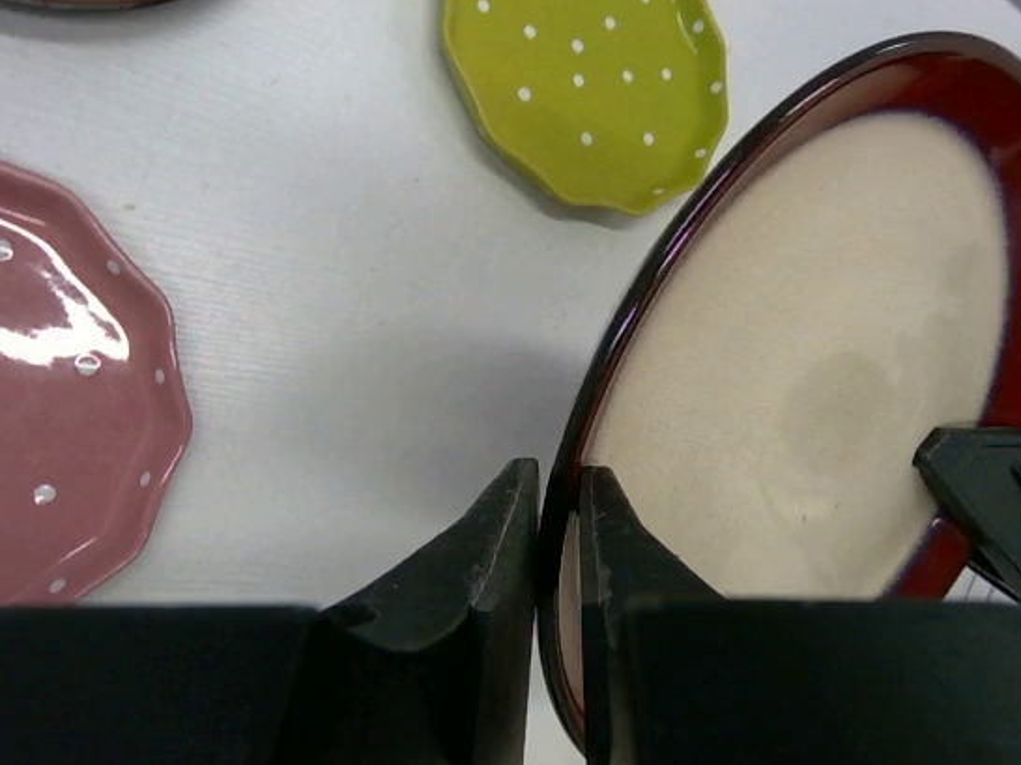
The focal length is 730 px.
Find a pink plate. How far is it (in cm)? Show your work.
Position in the image: (94, 399)
Endpoints: (96, 219), (96, 584)
Apparent size = 584 - 219 = 365 px
True size: about 14.0 cm
Depth = focal length * true size / apparent size = 730 * 14.0 / 365 = 28.0 cm
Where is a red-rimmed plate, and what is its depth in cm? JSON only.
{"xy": [962, 81], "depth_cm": 17.2}
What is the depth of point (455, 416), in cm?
37.5
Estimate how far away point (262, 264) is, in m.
0.327
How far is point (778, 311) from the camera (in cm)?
17.6
